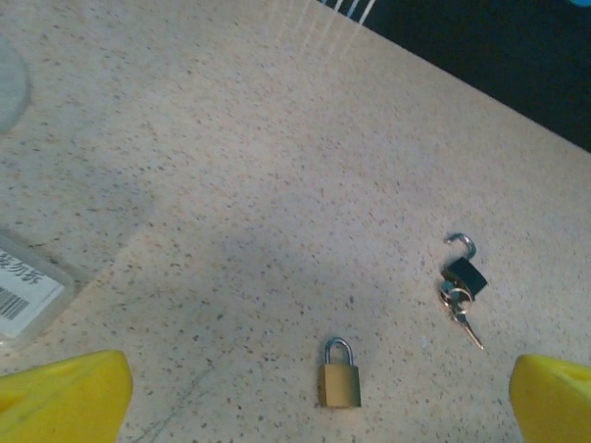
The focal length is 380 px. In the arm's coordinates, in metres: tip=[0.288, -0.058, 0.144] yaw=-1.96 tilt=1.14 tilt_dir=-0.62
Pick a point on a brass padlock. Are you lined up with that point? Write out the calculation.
Brass padlock: at (338, 381)
Going straight down, the gripper lands at: (203, 438)
Error right in the image ≈ 0.072 m
Error up in the image ≈ 0.034 m
Image right, in the arm's axes = (cos(yaw), sin(yaw)) = (cos(-1.96), sin(-1.96)) = (-0.379, -0.925)
Image up, in the arm's axes = (-sin(yaw), cos(yaw)) = (0.925, -0.379)
Move = error right × image right + error up × image up = 0.072 × (-0.379, -0.925) + 0.034 × (0.925, -0.379) = (0.004, -0.079) m
Goal = tip + move = (0.288, -0.058) + (0.004, -0.079) = (0.292, -0.137) m
Length of the move = √(0.004² + (-0.079)²) = 0.079 m
Lined up (within 0.02 m)? 0.079 ≥ 0.02, so no
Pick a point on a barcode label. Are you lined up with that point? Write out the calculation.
Barcode label: at (12, 304)
Going straight down, the gripper lands at: (203, 438)
Error right in the image ≈ -0.099 m
Error up in the image ≈ 0.047 m
Image right, in the arm's axes = (cos(yaw), sin(yaw)) = (cos(-1.96), sin(-1.96)) = (-0.379, -0.925)
Image up, in the arm's axes = (-sin(yaw), cos(yaw)) = (0.925, -0.379)
Move = error right × image right + error up × image up = -0.099 × (-0.379, -0.925) + 0.047 × (0.925, -0.379) = (0.081, 0.074) m
Goal = tip + move = (0.288, -0.058) + (0.081, 0.074) = (0.369, 0.016) m
Length of the move = √(0.081² + 0.074²) = 0.110 m
Lined up (within 0.02 m)? 0.110 ≥ 0.02, so no
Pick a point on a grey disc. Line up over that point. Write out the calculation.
Grey disc: at (16, 88)
Going straight down, the gripper lands at: (203, 438)
Error right in the image ≈ -0.153 m
Error up in the image ≈ 0.187 m
Image right, in the arm's axes = (cos(yaw), sin(yaw)) = (cos(-1.96), sin(-1.96)) = (-0.379, -0.925)
Image up, in the arm's axes = (-sin(yaw), cos(yaw)) = (0.925, -0.379)
Move = error right × image right + error up × image up = -0.153 × (-0.379, -0.925) + 0.187 × (0.925, -0.379) = (0.231, 0.071) m
Goal = tip + move = (0.288, -0.058) + (0.231, 0.071) = (0.519, 0.013) m
Length of the move = √(0.231² + 0.071²) = 0.242 m
Lined up to begin with (within 0.02 m)? 0.242 ≥ 0.02, so no
